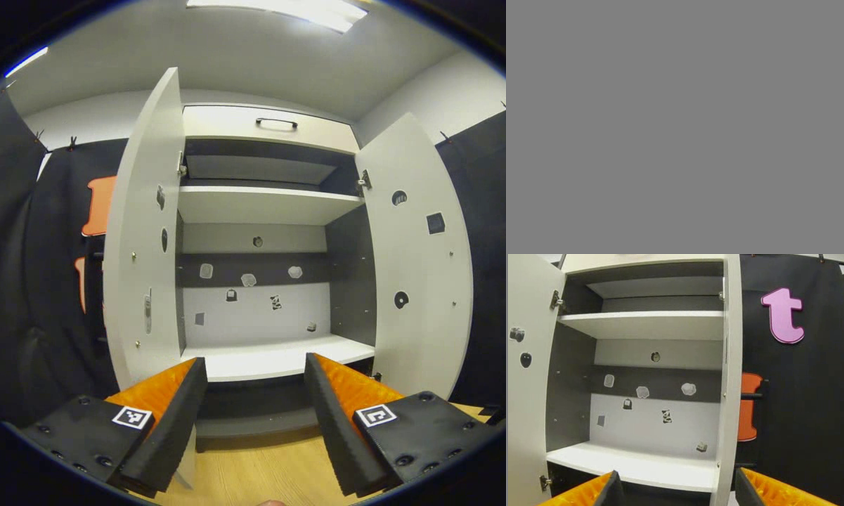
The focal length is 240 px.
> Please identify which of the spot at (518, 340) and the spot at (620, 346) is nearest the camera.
spot at (518, 340)
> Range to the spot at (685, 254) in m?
0.523
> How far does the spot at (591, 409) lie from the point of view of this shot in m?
0.828
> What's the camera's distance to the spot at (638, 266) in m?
0.554
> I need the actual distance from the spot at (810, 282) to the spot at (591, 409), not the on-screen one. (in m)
1.167
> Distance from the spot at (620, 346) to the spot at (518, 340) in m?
0.415
